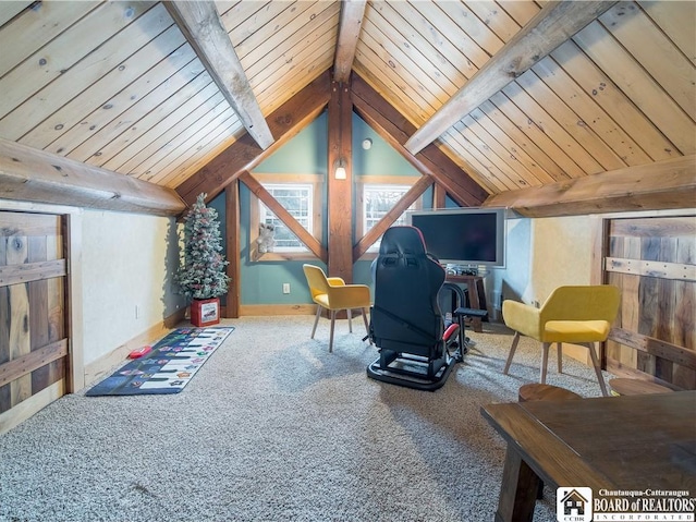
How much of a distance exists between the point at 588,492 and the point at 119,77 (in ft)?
8.83

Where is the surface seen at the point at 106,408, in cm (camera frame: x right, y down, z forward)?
(-156, 94, 221)

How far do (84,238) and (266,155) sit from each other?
2581 mm

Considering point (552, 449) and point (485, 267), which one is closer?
point (552, 449)

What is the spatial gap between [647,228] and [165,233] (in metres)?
4.61

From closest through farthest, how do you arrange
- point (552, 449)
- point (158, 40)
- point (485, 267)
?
point (552, 449), point (158, 40), point (485, 267)

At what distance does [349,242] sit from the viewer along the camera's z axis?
15.1 ft

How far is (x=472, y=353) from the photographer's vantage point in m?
3.29

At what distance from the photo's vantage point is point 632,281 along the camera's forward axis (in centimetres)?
270

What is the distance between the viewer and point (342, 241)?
4586 millimetres

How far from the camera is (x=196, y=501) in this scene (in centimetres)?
144

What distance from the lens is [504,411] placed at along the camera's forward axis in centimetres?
127

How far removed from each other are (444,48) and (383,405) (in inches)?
106

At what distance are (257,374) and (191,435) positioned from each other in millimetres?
876

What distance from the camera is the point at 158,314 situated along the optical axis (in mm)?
3805

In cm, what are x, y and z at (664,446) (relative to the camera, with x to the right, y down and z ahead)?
(94, 55, 103)

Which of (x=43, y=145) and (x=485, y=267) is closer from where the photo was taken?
(x=43, y=145)

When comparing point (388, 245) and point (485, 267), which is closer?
point (388, 245)

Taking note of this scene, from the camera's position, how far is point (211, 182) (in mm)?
4165

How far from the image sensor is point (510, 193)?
157 inches

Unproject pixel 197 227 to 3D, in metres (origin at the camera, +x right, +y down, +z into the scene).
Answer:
(-1.77, -0.40, 4.05)

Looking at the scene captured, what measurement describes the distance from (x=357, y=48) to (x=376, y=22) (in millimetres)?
748

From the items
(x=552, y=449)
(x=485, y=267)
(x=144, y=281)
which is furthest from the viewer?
(x=485, y=267)
